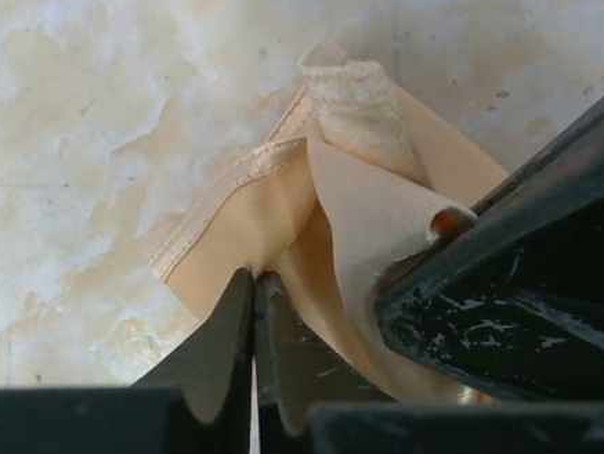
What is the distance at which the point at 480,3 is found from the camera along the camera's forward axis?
17.2 cm

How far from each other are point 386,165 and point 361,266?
20 mm

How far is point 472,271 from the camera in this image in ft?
0.293

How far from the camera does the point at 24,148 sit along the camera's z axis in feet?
0.637

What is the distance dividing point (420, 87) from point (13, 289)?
14.7 centimetres

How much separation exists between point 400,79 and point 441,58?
1.3cm

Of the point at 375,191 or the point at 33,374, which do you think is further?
the point at 33,374

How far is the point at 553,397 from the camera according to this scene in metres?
0.095

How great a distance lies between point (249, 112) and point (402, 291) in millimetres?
96

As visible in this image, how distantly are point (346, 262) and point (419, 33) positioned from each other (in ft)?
0.285

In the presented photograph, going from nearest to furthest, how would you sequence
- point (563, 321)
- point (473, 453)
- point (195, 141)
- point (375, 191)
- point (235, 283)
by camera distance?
1. point (473, 453)
2. point (563, 321)
3. point (375, 191)
4. point (235, 283)
5. point (195, 141)

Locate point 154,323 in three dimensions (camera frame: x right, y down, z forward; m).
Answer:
(-0.047, 0.030, 0.187)

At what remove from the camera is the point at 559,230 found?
0.245 ft

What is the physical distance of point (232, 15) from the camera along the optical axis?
0.183 m

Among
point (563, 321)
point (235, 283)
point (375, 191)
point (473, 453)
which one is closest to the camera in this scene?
point (473, 453)

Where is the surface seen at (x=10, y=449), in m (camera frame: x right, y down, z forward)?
(-0.016, 0.012, 0.031)

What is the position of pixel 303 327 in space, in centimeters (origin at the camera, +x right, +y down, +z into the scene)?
(0.0, 1.8, 10.7)

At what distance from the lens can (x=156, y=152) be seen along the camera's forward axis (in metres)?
0.187

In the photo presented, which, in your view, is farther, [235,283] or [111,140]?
[111,140]

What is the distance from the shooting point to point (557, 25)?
16.9 cm

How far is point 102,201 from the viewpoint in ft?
0.623

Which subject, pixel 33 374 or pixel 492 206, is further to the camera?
pixel 33 374
